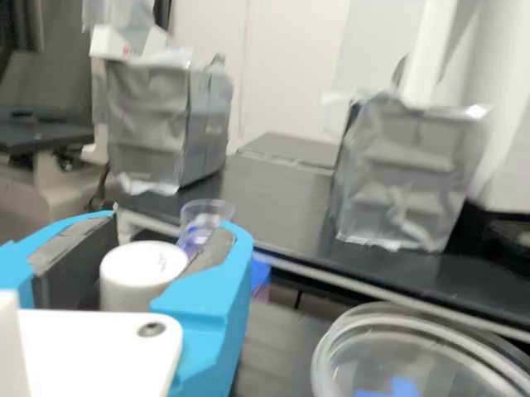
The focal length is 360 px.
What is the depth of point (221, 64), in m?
0.44
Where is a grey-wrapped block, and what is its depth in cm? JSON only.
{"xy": [407, 161], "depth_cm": 27.5}
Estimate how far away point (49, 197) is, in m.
0.39
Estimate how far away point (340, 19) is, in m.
1.00
